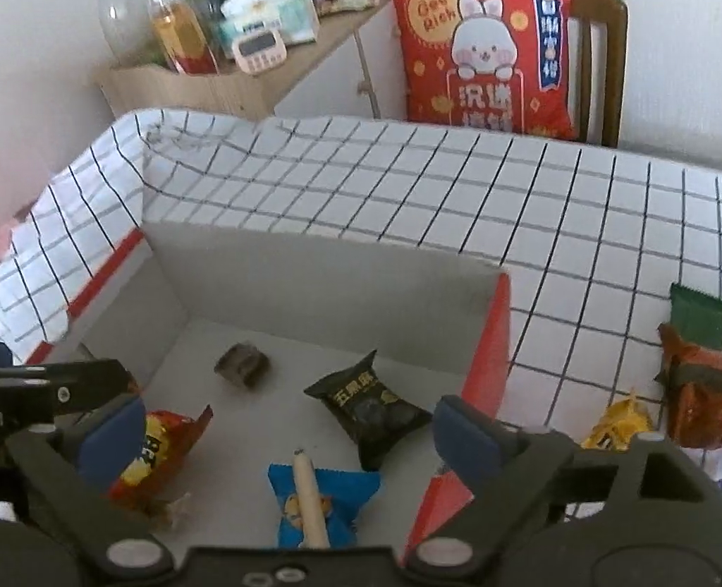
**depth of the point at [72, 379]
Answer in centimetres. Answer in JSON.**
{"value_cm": 15.5}

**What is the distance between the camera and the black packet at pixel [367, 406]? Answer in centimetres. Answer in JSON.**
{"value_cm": 31.9}

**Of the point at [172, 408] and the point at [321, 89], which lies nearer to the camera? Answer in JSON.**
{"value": "point at [172, 408]"}

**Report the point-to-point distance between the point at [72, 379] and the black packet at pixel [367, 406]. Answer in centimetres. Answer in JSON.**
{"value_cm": 19.6}

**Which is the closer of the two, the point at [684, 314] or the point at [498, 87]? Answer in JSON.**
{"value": "point at [684, 314]"}

